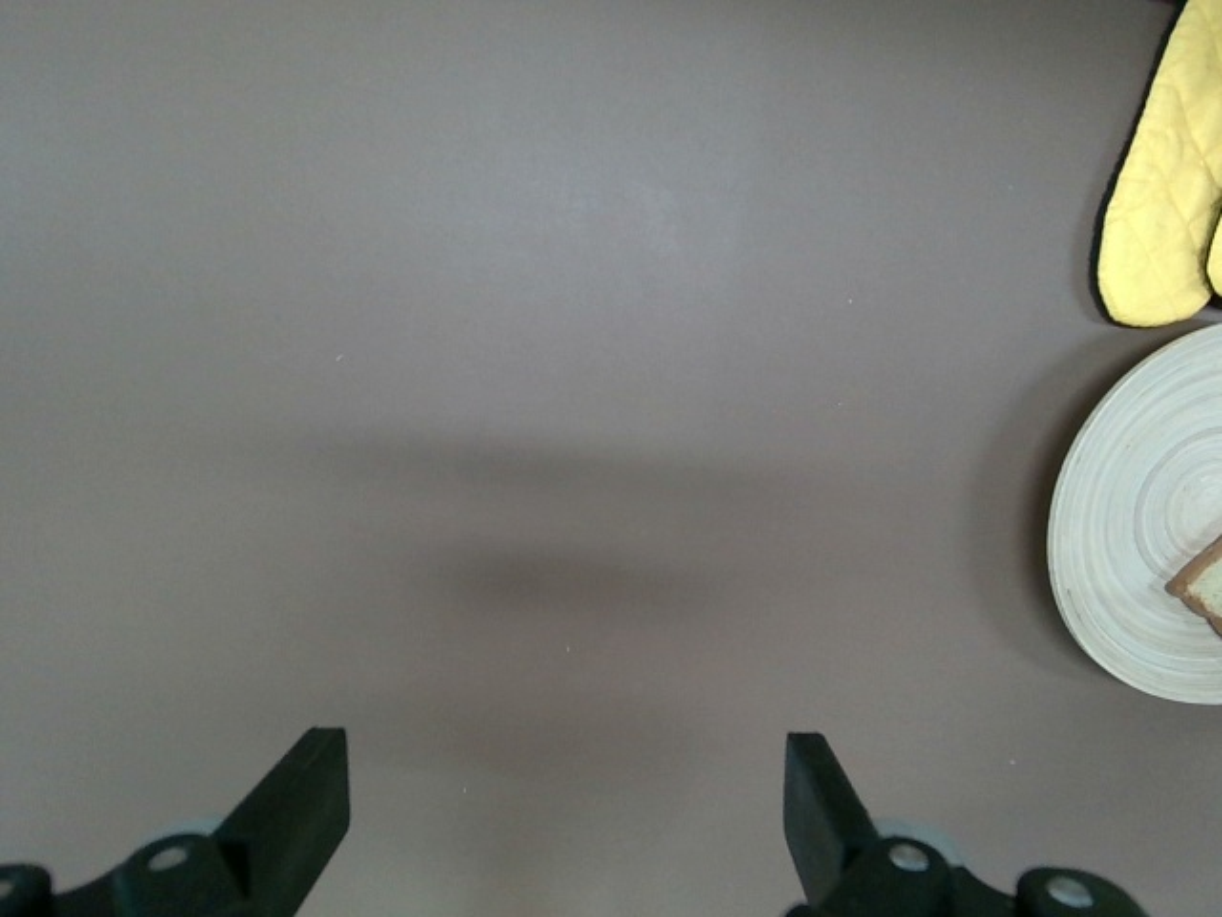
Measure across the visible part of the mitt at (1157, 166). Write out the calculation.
Actual size ≈ 17.9 cm
Edge pixels: (1157, 62), (1157, 325)
Size in pixels = 325 - 62 = 263 px
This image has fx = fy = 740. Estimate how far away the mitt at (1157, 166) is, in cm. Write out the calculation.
Distance = focal length * actual size / size in pixels = 740 * 17.9 / 263 = 50.4 cm
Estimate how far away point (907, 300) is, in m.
0.54
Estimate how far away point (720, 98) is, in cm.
50.3
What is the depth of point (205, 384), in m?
0.53
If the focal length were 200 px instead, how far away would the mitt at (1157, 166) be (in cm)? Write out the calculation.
Distance = focal length * actual size / size in pixels = 200 * 17.9 / 263 = 13.6 cm
